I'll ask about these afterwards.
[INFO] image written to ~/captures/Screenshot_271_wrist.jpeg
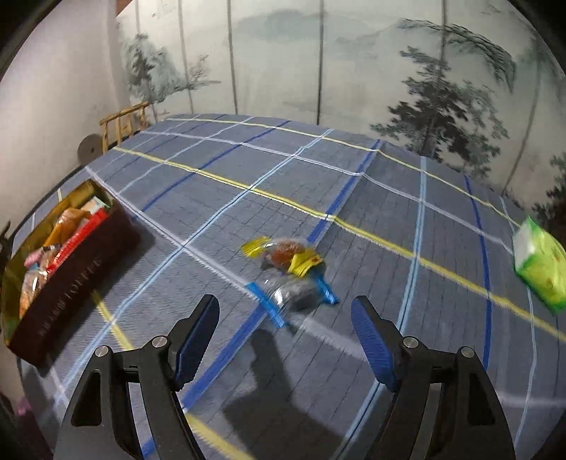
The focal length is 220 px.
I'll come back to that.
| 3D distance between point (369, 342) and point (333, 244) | 12.4 cm |
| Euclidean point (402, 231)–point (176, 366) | 23.1 cm |
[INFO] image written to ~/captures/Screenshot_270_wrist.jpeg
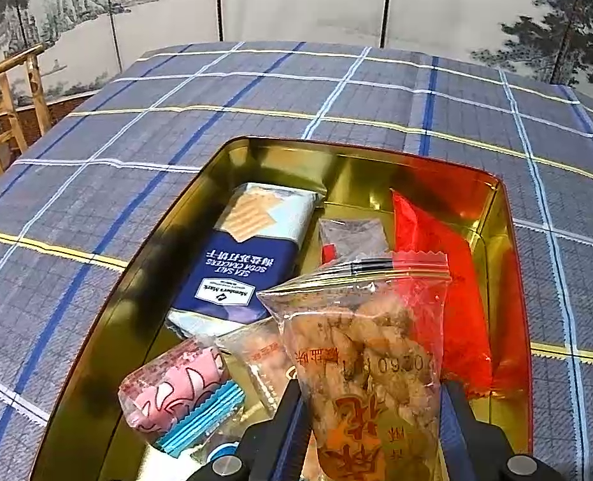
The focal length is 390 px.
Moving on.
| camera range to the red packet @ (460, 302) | 17.8 cm |
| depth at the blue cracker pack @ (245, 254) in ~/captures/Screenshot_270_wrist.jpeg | 21.7 cm |
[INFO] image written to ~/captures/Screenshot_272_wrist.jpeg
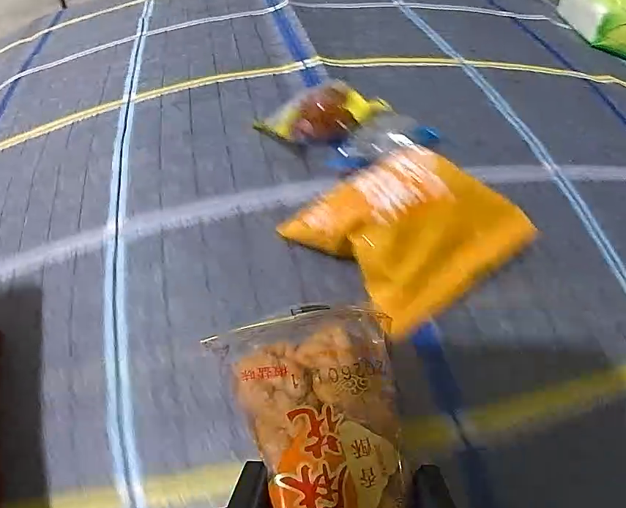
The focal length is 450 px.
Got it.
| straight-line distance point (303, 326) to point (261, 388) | 2.1 cm |
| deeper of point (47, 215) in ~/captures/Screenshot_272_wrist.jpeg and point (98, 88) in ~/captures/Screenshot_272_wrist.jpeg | point (98, 88) in ~/captures/Screenshot_272_wrist.jpeg |
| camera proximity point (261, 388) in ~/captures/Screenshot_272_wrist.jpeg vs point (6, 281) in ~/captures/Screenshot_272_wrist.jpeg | point (261, 388) in ~/captures/Screenshot_272_wrist.jpeg |
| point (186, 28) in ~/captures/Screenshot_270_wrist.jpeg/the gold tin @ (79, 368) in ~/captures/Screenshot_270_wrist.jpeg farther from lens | point (186, 28) in ~/captures/Screenshot_270_wrist.jpeg |
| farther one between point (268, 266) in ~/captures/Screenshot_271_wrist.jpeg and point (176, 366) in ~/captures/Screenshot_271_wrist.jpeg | point (268, 266) in ~/captures/Screenshot_271_wrist.jpeg |
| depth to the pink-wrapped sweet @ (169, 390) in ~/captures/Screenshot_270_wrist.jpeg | 14.4 cm |
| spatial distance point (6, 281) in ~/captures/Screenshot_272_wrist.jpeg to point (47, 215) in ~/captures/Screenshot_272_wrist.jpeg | 3.7 cm |
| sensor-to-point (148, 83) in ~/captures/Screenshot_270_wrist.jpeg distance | 49.7 cm |
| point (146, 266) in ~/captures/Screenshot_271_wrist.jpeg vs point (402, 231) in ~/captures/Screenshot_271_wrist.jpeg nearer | point (146, 266) in ~/captures/Screenshot_271_wrist.jpeg |
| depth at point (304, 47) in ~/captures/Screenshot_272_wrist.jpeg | 27.2 cm |
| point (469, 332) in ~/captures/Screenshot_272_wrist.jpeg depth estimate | 14.6 cm |
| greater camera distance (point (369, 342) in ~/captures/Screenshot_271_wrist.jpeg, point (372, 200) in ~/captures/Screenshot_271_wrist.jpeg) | point (372, 200) in ~/captures/Screenshot_271_wrist.jpeg |
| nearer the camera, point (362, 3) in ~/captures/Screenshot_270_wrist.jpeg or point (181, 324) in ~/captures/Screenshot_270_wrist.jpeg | point (181, 324) in ~/captures/Screenshot_270_wrist.jpeg |
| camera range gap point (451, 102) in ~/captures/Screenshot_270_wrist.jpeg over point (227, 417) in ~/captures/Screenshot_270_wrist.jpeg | 25.7 cm |
